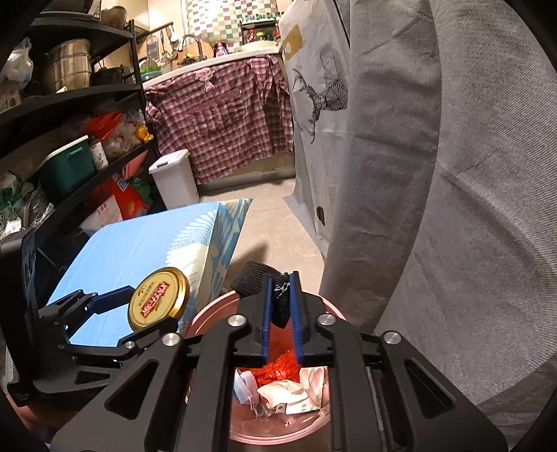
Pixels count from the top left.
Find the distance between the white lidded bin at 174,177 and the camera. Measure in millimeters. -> 994 millimeters
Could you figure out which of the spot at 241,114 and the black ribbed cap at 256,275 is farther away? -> The spot at 241,114
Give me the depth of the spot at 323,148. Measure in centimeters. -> 41.5 centimeters
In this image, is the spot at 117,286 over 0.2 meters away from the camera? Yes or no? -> Yes
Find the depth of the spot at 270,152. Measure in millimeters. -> 1149 millimeters
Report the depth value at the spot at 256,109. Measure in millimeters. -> 1024 millimeters
